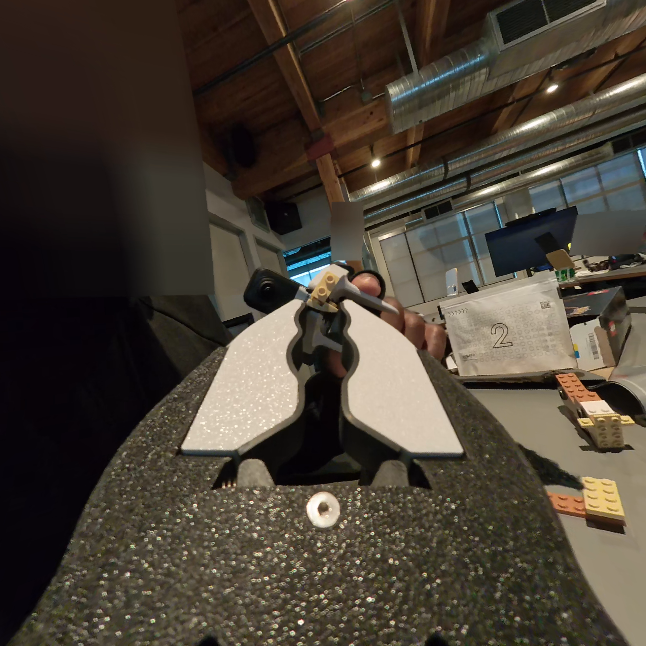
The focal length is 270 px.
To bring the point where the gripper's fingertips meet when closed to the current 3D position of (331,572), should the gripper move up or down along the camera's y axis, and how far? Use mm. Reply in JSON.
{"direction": "down", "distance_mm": 49}

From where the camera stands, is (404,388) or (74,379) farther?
(74,379)

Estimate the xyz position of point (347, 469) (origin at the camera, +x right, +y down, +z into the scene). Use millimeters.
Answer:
(27, 163, 301)

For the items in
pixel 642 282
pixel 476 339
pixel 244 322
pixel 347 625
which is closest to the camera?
pixel 347 625

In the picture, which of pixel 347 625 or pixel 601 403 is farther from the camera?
pixel 601 403

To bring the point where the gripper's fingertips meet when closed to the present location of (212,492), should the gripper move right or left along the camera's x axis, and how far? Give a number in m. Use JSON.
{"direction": "left", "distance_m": 0.021}

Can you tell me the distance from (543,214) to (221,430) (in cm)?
634.2

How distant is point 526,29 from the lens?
79.77 inches

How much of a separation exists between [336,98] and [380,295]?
3.901m

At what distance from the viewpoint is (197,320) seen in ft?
1.072

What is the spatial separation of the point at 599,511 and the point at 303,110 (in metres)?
3.443

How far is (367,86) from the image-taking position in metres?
3.054

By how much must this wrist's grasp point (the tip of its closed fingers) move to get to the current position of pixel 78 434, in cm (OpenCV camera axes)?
(-16.0, 8.2, 3.3)

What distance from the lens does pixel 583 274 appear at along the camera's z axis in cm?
299.2

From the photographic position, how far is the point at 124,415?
0.684 feet

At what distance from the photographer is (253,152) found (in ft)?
10.744

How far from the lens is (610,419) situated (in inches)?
8.46

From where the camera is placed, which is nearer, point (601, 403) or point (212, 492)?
point (212, 492)

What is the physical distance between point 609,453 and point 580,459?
0.021m

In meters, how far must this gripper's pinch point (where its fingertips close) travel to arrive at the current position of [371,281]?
0.061

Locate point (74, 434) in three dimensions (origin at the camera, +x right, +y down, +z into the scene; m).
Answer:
(-0.161, 0.072, 0.175)

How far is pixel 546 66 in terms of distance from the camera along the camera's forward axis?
2.355 metres

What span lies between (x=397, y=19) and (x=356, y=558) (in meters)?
3.784

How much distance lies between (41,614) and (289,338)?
0.076 m

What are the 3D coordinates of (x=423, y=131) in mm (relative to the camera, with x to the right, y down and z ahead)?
(1385, -2651, 3749)

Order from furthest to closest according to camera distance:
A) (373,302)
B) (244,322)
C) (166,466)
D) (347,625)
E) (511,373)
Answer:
(244,322) → (511,373) → (373,302) → (166,466) → (347,625)

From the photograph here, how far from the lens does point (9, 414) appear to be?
15.4 centimetres
